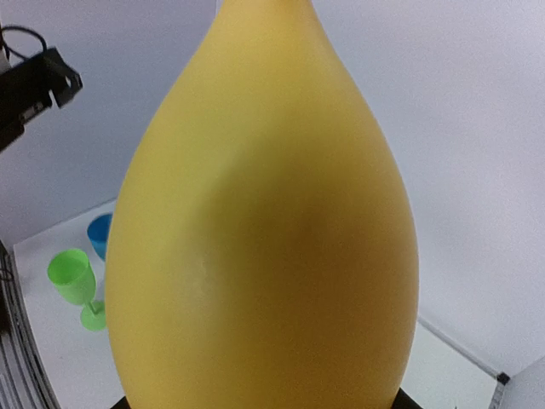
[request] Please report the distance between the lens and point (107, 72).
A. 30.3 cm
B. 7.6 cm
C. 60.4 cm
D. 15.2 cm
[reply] C
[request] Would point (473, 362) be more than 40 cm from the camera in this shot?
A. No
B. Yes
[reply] B
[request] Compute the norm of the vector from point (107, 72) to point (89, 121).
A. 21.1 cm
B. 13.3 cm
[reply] B
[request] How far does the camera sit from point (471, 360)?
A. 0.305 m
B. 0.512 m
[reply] B
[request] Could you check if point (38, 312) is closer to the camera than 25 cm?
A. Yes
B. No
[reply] B
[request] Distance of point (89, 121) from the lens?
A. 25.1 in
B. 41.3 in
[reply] A
